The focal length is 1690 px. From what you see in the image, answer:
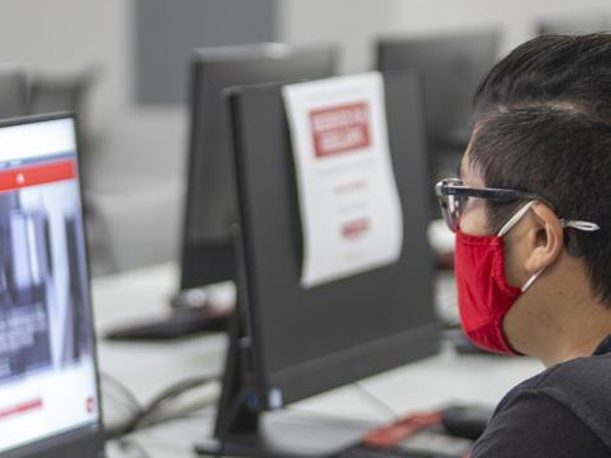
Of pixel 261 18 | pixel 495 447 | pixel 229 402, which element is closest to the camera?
pixel 495 447

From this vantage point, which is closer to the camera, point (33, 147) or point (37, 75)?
point (33, 147)

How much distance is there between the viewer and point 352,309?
92.1 inches

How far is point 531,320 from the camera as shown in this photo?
56.9 inches

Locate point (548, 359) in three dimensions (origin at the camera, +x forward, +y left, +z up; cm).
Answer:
(146, -21, -11)

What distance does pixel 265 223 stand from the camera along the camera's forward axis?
2159 mm

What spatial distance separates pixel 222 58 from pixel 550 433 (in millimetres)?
1621

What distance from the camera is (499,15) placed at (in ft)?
26.4

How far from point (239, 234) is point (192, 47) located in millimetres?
6140

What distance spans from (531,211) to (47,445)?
710 millimetres

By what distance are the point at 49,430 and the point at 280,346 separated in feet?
1.34

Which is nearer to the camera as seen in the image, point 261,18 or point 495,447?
point 495,447

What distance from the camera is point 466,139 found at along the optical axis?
5.07 ft

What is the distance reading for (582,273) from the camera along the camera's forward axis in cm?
140

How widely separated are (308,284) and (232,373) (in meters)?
0.20

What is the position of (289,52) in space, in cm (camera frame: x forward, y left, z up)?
(294, 3, 30)

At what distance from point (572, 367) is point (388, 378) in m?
1.53

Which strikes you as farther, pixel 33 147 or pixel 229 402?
pixel 229 402

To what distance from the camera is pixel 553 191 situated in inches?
54.9

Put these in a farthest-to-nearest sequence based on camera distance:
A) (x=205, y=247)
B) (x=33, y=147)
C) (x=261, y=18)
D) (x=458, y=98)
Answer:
(x=261, y=18) > (x=458, y=98) > (x=205, y=247) > (x=33, y=147)

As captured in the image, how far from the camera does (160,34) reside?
8.19m

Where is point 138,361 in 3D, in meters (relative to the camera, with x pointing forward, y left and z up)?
(2.95, 0.29, -0.23)

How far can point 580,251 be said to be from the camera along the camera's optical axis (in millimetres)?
1391
